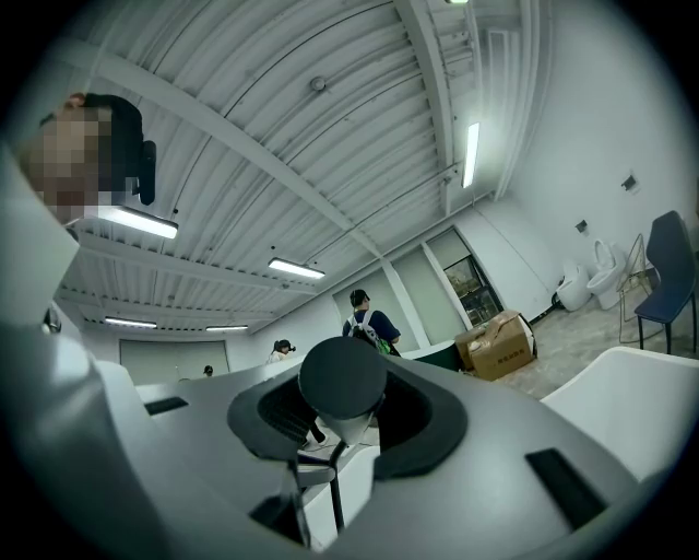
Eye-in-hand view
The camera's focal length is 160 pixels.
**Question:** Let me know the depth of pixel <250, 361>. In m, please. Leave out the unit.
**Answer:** 4.75

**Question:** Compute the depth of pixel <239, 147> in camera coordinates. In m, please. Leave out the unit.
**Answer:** 0.94

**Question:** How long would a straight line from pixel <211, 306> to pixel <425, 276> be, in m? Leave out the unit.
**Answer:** 4.94

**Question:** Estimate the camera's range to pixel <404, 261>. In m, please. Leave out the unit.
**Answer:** 3.70

